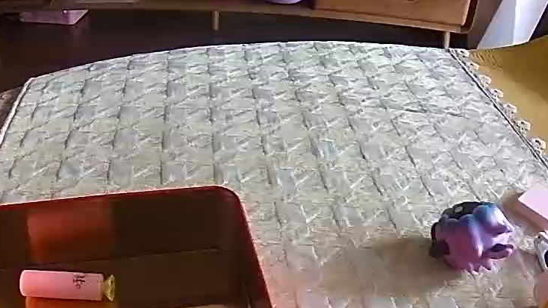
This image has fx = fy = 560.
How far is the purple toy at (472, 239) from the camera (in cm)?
38.6
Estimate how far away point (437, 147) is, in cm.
50.9
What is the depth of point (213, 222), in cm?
34.9
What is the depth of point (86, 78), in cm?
54.9
